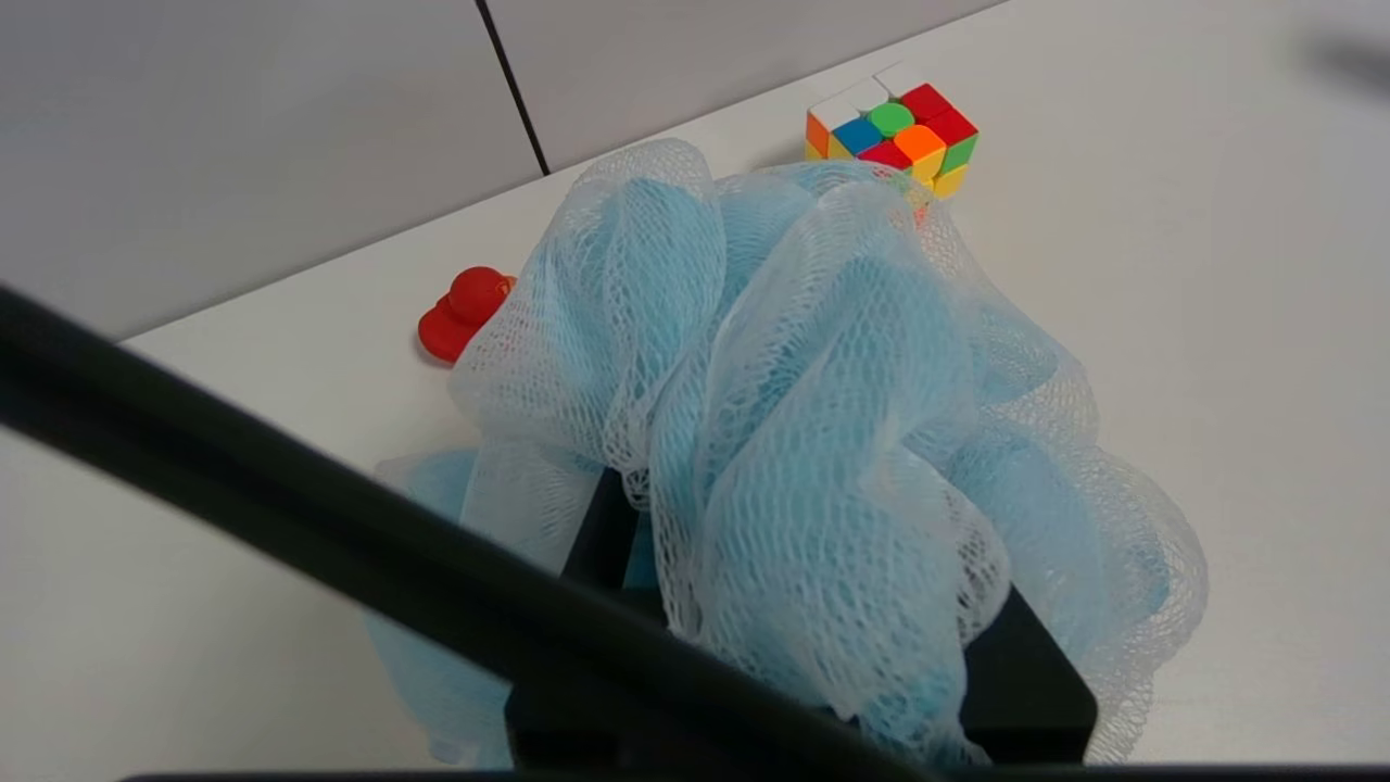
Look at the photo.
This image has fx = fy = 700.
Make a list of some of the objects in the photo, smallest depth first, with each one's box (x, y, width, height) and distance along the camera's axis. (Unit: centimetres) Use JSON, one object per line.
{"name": "colorful puzzle cube", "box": [806, 63, 172, 136], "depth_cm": 31.8}
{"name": "red rubber duck", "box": [417, 266, 99, 98], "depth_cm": 33.6}

